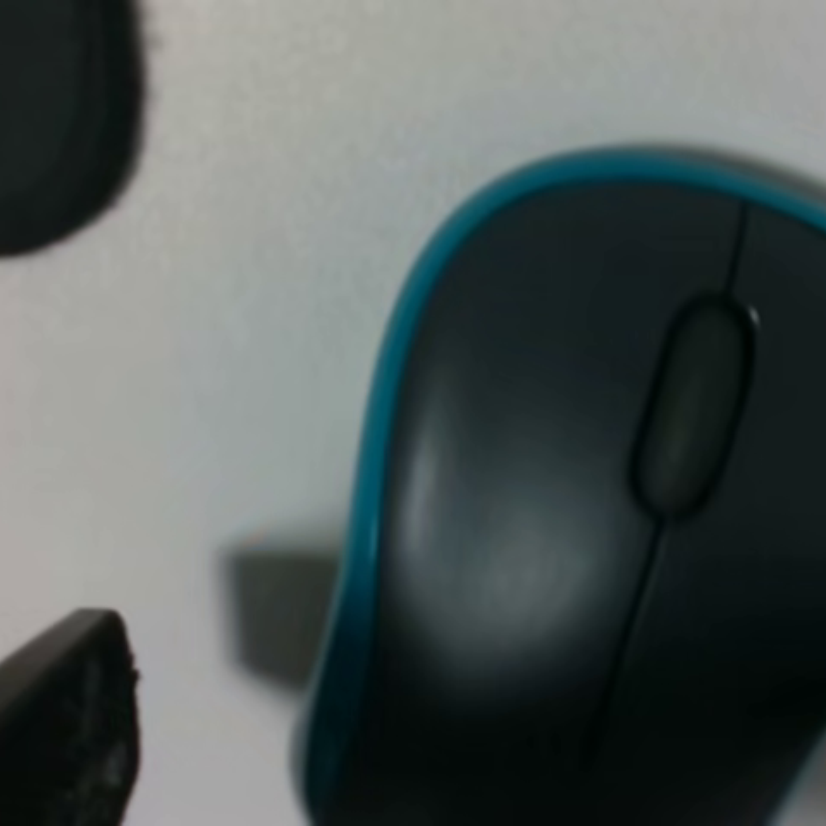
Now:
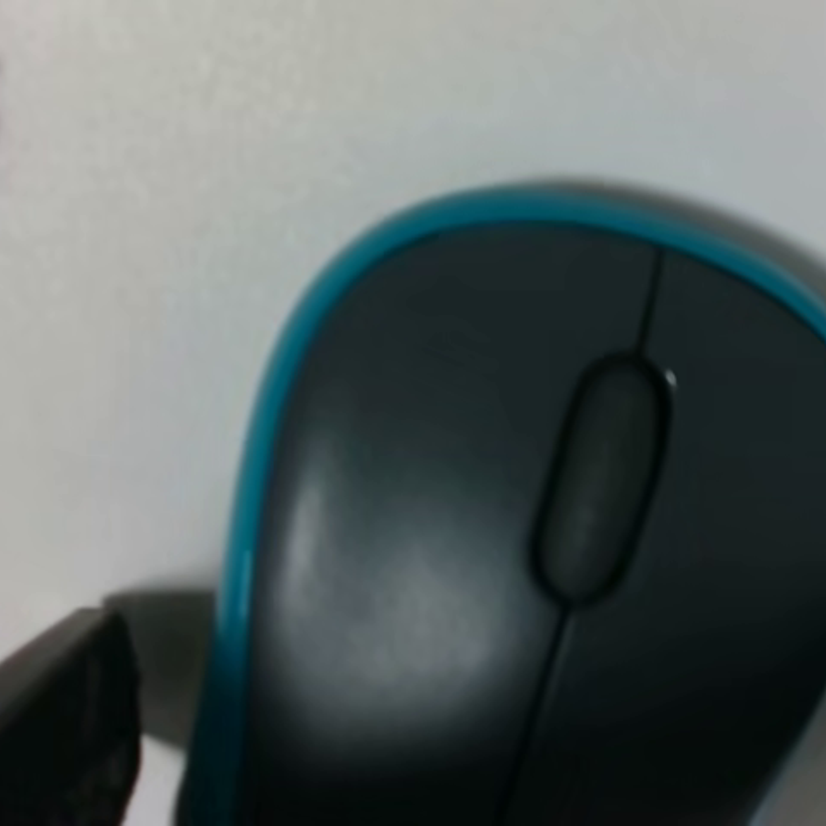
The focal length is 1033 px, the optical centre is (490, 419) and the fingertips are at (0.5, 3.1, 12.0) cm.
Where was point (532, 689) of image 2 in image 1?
[627, 606]
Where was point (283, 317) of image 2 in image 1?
[399, 273]
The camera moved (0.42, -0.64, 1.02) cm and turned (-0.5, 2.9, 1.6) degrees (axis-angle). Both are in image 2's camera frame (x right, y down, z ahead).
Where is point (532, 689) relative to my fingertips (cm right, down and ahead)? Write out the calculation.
Same point in image 1: (627, 606)
Lens distortion: small
Corrected for the turn = (627, 606) rotated by (0.5, -2.9, -1.6) degrees = (579, 593)
Parallax in y = 593 - 689 = -96 px
Pixels from centre = 593 - 419 = 174 px
Depth = (focal length × move down - pixels from centre × move ahead) / parallax = (1033 × (-0.64) - 174 × 1.02) / (-96) = (-661.12 - 177.48) / (-96) = -838.6 / (-96) = 8.7 cm
Right of the camera = (x - centre x) × depth / focal length = (532 - 490) × 8.7 / 1033 = 0.4 cm
Down from the camera = (y - centre y) × depth / focal length = (689 - 419) × 8.7 / 1033 = 2.3 cm
From the fingertips = (right, down, depth) - fingertips = (0.4, 2.3, 8.7) - (0.5, 3.1, 12.0) = (-0.1, -0.8, -3.3) cm
Between the fingers? no
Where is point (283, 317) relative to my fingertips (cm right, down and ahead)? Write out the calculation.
Same point in image 1: (399, 273)
Lens distortion: small
Corrected for the turn = (399, 273) rotated by (0.5, -2.9, -1.6) degrees = (342, 266)
Parallax in x = 342 - 283 = 59 px
Pixels from centre = 342 - 490 = -148 px
Depth = (focal length × move right - pixels from centre × move ahead) / parallax = (1033 × 0.42 - (-148) × 1.02) / 59 = (433.86 - (-150.96)) / 59 = 584.82 / 59 = 9.9 cm
Right of the camera = (x - centre x) × depth / focal length = (283 - 490) × 9.9 / 1033 = -2.0 cm
Down from the camera = (y - centre y) × depth / focal length = (317 - 419) × 9.9 / 1033 = -1.0 cm
From the fingertips = (right, down, depth) - fingertips = (-2.0, -1.0, 9.9) - (0.5, 3.1, 12.0) = (-2.5, -4.1, -2.1) cm
Between the fingers? no
